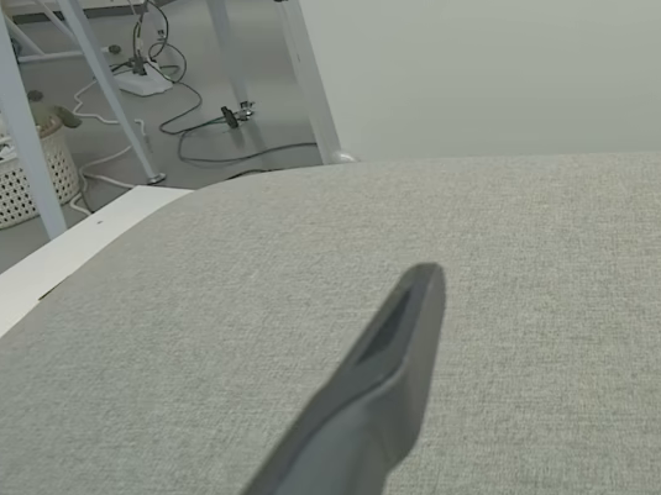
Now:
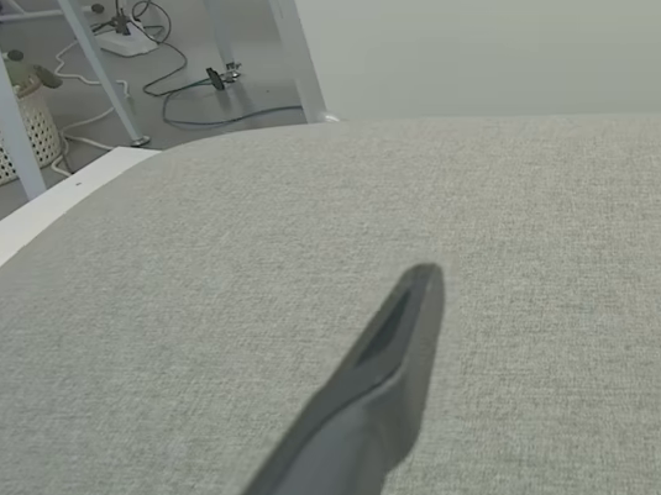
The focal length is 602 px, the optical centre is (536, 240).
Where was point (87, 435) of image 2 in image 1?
[132, 462]
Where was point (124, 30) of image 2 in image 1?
[140, 70]
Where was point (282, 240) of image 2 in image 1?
[308, 277]
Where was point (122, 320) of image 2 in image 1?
[161, 354]
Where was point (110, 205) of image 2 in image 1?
[143, 245]
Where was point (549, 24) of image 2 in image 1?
[554, 65]
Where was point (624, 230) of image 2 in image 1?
[629, 265]
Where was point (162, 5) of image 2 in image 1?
[177, 46]
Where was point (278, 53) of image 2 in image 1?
[292, 93]
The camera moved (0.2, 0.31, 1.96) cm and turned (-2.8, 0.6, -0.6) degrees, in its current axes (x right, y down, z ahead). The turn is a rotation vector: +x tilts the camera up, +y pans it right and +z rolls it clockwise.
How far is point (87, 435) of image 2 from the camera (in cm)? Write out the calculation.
Same point in image 1: (132, 462)
Lens distortion: too large to triangulate
Depth by eye ≈ 21.5 cm
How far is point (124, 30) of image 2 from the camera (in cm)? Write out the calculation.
Same point in image 1: (140, 70)
Lens distortion: too large to triangulate
Depth by eye ≈ 173.4 cm
